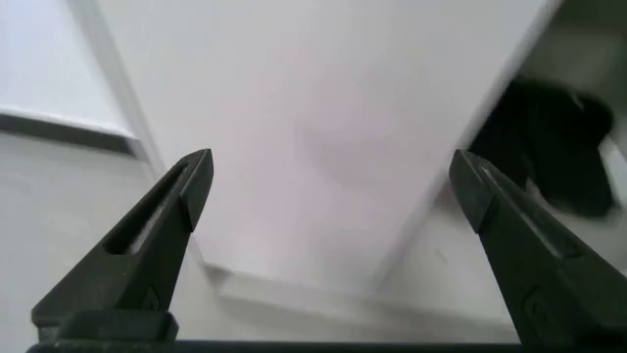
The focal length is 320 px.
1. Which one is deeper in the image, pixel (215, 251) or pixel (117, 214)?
Pixel (117, 214).
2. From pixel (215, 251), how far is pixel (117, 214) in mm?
266 mm.
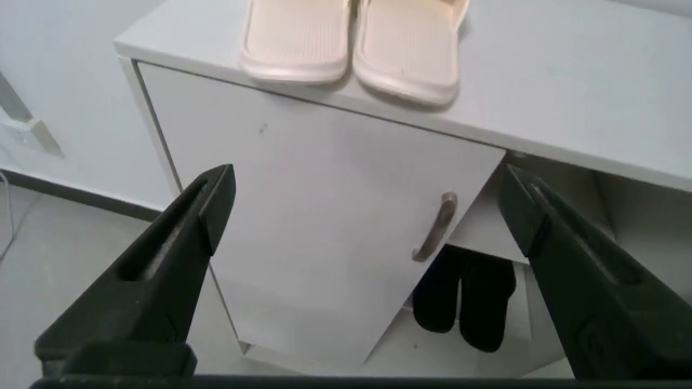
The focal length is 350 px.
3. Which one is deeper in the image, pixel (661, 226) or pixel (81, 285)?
Pixel (81, 285).
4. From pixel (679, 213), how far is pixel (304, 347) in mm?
604 mm.
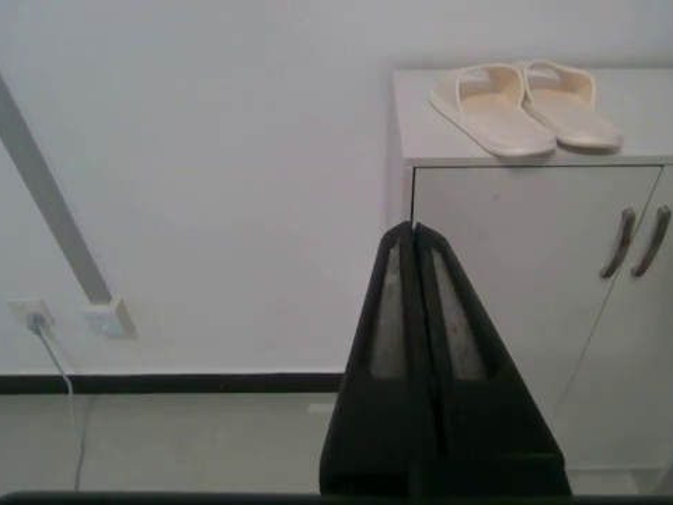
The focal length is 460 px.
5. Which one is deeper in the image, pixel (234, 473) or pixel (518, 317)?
Pixel (234, 473).
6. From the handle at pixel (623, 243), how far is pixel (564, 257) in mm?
55 mm.
